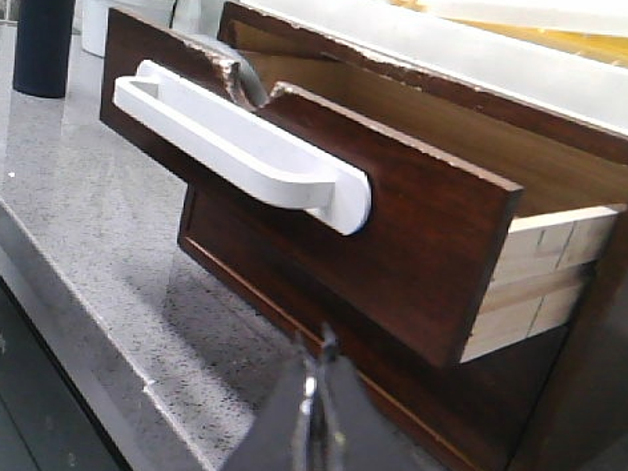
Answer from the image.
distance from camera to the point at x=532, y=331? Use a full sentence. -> The range from the camera to the point at x=532, y=331 is 0.286 m.
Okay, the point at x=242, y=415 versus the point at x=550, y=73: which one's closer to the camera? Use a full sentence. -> Of the point at x=242, y=415 and the point at x=550, y=73, the one in front from the camera's view is the point at x=550, y=73.
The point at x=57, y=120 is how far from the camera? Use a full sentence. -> The point at x=57, y=120 lies at roughly 0.825 m from the camera.
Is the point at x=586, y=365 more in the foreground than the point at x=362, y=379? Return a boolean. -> True
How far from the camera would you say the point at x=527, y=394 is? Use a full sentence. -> In this image, the depth of the point at x=527, y=394 is roughly 0.338 m.
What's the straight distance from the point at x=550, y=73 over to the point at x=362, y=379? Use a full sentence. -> The straight-line distance between the point at x=550, y=73 and the point at x=362, y=379 is 0.217 m.
